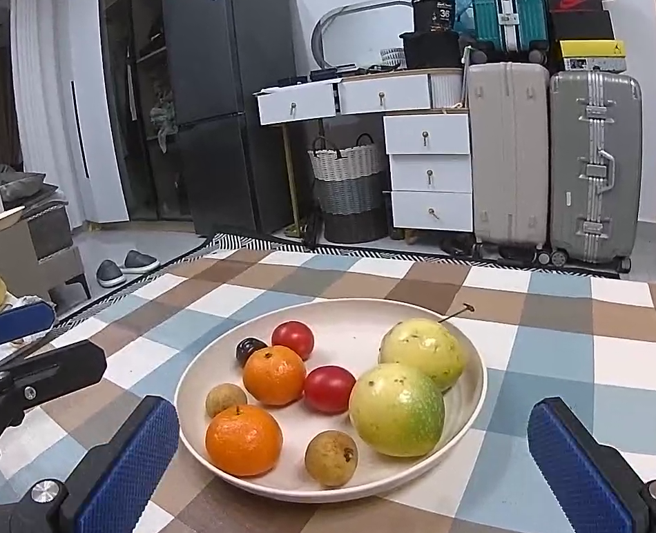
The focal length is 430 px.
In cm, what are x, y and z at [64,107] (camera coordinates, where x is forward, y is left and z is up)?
(292.8, 226.5, 137.2)

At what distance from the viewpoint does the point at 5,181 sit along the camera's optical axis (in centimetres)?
137.8

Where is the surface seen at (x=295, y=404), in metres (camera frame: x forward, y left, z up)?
(0.266, 0.022, -0.089)

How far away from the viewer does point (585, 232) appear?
136.8 cm

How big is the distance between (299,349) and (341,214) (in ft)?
5.53

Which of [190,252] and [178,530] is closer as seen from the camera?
[178,530]

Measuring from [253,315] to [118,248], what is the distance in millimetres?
2548

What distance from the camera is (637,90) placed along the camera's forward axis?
3.559 ft

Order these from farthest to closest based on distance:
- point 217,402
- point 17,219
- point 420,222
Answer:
point 420,222 > point 17,219 > point 217,402

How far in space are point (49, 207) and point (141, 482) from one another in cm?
192.1

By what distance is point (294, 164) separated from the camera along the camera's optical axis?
7.249ft

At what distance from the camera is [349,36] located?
2.05 metres

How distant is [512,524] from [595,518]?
0.413 ft

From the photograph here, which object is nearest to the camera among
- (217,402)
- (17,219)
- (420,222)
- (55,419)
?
(217,402)

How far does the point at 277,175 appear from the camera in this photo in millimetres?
2202

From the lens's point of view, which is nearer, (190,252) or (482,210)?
(482,210)

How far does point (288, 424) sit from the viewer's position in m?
0.25

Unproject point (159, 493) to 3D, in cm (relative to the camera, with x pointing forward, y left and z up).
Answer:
(20.4, 9.9, -12.9)

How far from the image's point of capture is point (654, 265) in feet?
4.54

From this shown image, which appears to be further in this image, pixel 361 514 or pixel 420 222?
pixel 420 222

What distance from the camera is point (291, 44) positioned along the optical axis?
221.4 centimetres

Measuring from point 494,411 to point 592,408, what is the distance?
6.6 centimetres

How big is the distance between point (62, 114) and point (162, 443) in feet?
12.75
